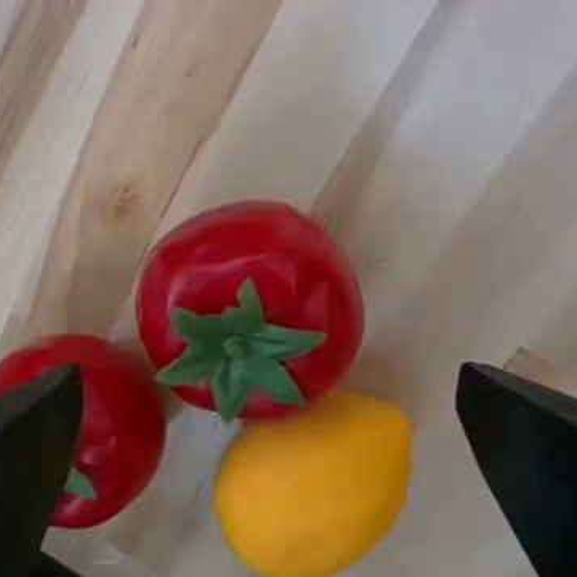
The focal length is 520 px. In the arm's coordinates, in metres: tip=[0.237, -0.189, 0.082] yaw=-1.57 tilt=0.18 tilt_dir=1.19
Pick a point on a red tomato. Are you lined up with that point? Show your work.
Red tomato: pixel (247, 298)
Where the gripper would land: (282, 337)
Offset right in the image ≈ -0.010 m
Offset up in the image ≈ 0.010 m
Image right, in the arm's axes = (cos(yaw), sin(yaw)) = (cos(-1.57), sin(-1.57)) = (0.001, -1.000)
Image up, in the arm's axes = (-sin(yaw), cos(yaw)) = (1.000, 0.001)
Move = offset right × image right + offset up × image up = -0.010 × (0.001, -1.000) + 0.010 × (1.000, 0.001) = (0.010, 0.010) m
New position = tip + move = (0.237, -0.189) + (0.010, 0.010) = (0.247, -0.179) m
Length of the move = √(0.010² + 0.010²) = 0.014 m
Lined up (within 0.02 m)? 0.014 < 0.02, so yes
